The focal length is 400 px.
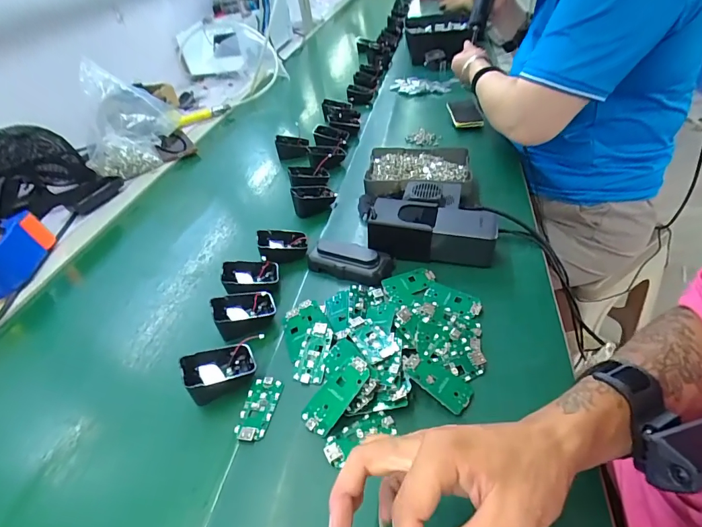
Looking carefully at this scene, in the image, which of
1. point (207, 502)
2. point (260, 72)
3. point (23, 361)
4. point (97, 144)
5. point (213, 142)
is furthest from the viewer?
point (260, 72)

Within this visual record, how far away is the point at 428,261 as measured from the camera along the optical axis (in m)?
0.52

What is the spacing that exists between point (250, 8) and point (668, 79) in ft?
4.39

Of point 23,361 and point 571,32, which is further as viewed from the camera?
point 23,361

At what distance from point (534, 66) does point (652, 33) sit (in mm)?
142

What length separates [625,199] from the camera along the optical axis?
2.282 ft

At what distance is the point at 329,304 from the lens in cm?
46.5

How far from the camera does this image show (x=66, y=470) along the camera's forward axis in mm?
792

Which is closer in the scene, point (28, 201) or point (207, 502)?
point (207, 502)

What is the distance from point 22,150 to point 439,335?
2.871 ft

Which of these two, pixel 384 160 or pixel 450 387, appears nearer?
pixel 450 387

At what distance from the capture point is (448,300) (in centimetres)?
45.6

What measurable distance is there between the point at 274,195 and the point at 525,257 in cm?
94.8

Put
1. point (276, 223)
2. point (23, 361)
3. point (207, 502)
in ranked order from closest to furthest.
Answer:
point (207, 502) → point (23, 361) → point (276, 223)

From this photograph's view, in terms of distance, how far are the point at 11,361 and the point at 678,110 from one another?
3.723 feet

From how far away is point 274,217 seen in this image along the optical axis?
141.3cm

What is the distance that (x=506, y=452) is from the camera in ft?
0.76

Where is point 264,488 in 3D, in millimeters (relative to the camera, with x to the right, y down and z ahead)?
(-71, 184, 329)

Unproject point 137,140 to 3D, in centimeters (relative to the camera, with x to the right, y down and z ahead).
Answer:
(-44.5, -25.7, 84.0)

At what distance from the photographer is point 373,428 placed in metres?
0.35

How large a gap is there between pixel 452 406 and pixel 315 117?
2.951 ft

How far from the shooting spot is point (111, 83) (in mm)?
790

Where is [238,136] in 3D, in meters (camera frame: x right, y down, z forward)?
(-0.327, -0.368, 1.168)
